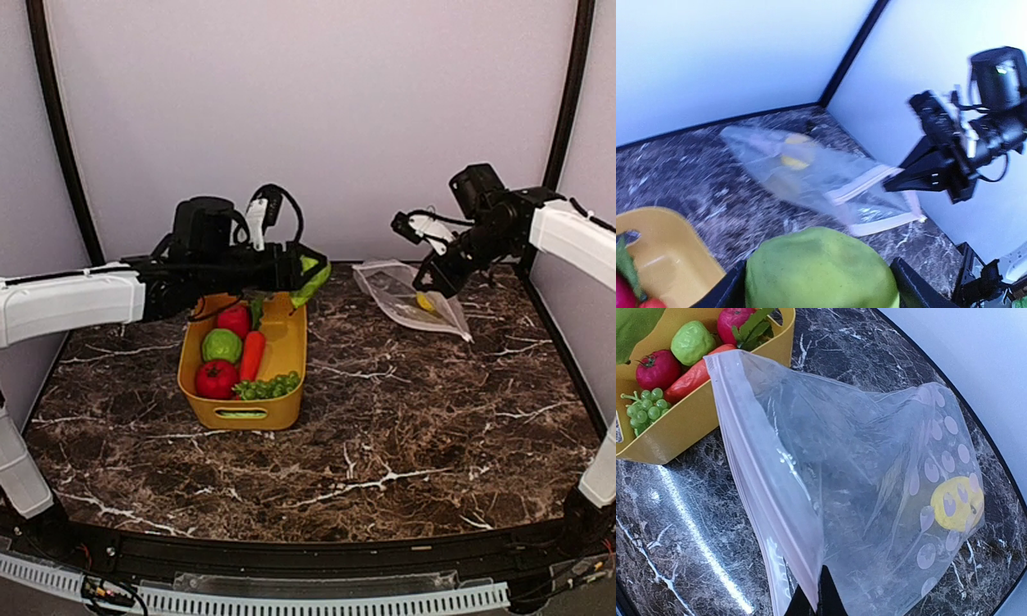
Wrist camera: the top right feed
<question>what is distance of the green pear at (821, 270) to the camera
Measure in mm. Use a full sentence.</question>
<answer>Relative to the camera, the green pear at (821, 270) sits at a depth of 69 millimeters.</answer>
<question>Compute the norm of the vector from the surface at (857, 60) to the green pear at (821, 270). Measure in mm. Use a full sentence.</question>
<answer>The green pear at (821, 270) lies at a distance from the surface at (857, 60) of about 740 millimeters.</answer>
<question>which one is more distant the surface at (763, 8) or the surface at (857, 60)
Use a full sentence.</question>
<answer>Comparing how far the surface at (763, 8) and the surface at (857, 60) are from the camera, the farther is the surface at (857, 60).</answer>
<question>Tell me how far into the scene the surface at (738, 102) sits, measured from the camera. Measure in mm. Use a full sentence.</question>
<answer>The distance from the camera to the surface at (738, 102) is 527 millimeters.</answer>
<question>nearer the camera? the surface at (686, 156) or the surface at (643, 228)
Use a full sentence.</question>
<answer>The surface at (686, 156) and the surface at (643, 228) differ in depth, and the closer of them is the surface at (643, 228).</answer>
